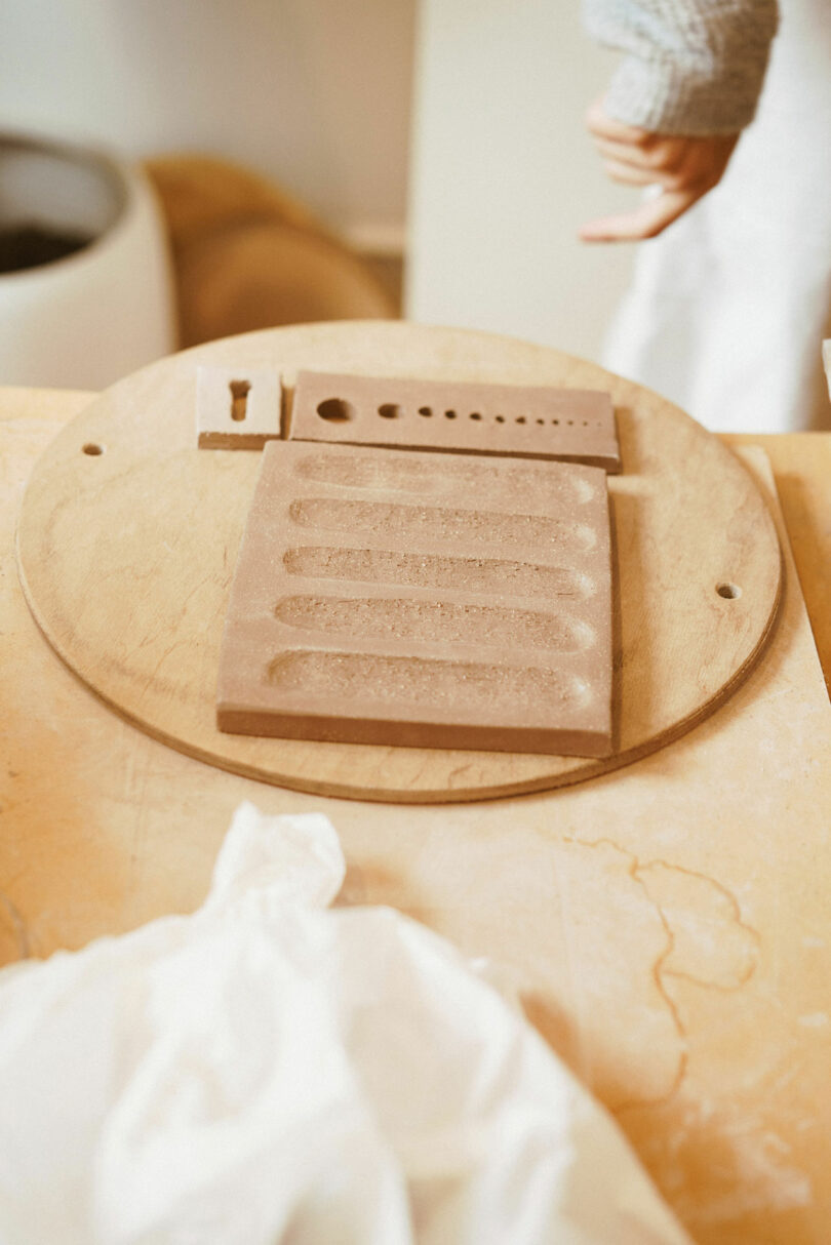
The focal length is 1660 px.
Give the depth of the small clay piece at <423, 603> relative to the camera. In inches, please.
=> 25.6
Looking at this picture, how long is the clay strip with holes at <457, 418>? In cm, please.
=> 14.1
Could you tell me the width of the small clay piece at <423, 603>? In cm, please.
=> 14.7
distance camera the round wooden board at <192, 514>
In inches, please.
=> 27.1
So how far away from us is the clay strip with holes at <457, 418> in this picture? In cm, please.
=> 72.8
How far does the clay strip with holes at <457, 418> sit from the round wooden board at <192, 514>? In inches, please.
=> 4.9
